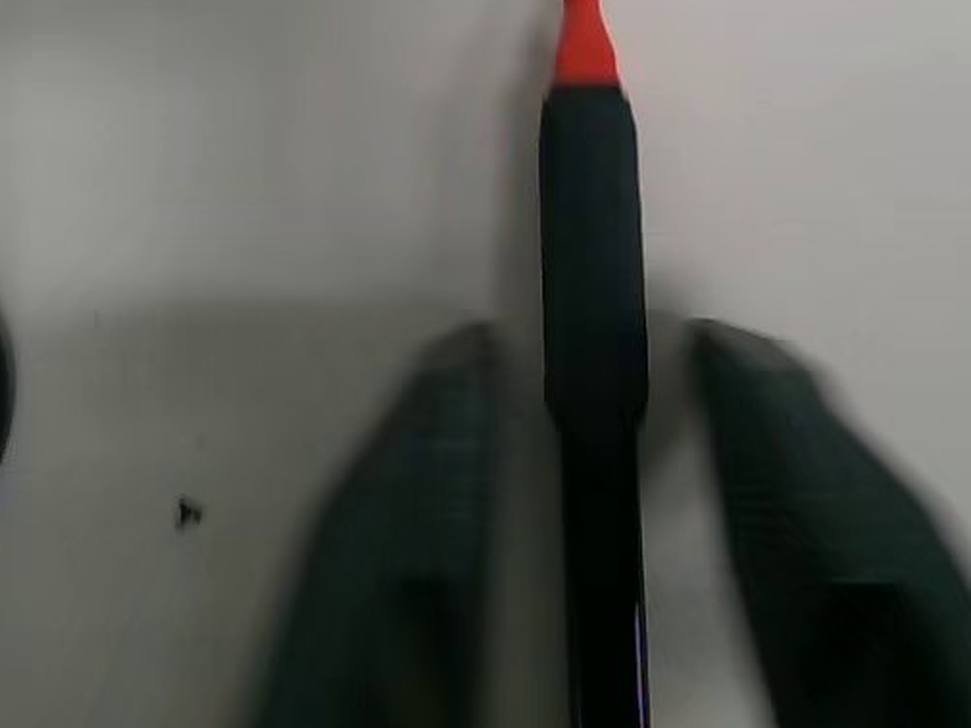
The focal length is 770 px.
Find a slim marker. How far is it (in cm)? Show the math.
Pixel: (591, 258)
Edges: (542, 334), (646, 331)
Span in the image = √((646 - 542)² + (334 - 331)²) = 104 px
Real span ≈ 1.3 cm
Distance from the camera = focal length × real span / span in the image = 770 × 1.3 / 104 = 9.6 cm
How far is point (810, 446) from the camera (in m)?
0.070
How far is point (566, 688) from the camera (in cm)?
9.0
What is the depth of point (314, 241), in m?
0.111
